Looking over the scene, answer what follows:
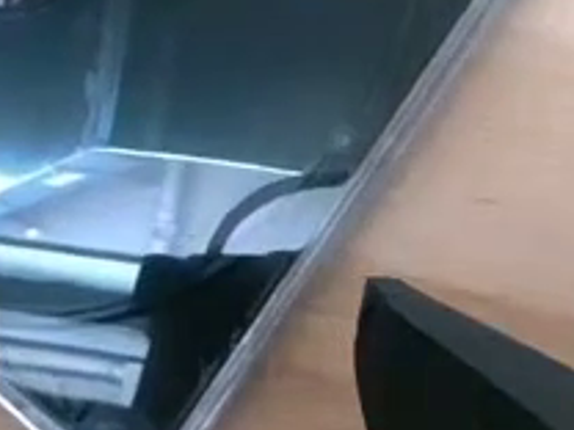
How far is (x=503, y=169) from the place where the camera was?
0.426 ft

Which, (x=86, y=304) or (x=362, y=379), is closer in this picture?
(x=362, y=379)

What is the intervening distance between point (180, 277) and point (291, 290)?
1.7 centimetres

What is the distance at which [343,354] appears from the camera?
0.14 meters

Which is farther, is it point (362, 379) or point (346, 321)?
point (346, 321)

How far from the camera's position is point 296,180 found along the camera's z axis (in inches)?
5.30

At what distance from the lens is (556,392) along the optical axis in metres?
0.08

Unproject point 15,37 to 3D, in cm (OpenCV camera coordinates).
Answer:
(-4.5, -3.0, 14.4)

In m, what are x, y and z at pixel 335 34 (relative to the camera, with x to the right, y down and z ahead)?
(0.007, -0.026, 0.133)

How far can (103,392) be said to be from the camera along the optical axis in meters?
0.14

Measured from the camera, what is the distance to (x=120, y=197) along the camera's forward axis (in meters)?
0.14

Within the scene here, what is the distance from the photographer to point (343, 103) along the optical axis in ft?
0.44

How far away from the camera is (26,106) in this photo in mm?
144

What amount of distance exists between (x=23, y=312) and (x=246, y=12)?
61 mm

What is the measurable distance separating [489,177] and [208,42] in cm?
4.5

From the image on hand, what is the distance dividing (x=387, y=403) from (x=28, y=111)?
0.08 meters

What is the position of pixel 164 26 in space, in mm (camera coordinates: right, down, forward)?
(-19, -30, 138)

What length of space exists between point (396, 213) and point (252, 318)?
0.03m

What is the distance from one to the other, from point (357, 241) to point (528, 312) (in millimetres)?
24

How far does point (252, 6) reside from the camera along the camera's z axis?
135 mm
